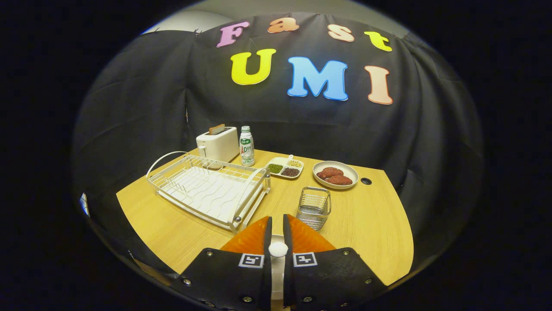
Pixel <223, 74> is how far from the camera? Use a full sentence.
The depth at pixel <223, 74> is 68.7 cm.
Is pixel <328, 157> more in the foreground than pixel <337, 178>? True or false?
False.
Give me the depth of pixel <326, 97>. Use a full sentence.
Along the camera's viewing axis, pixel <326, 97> is 64.9 cm out.
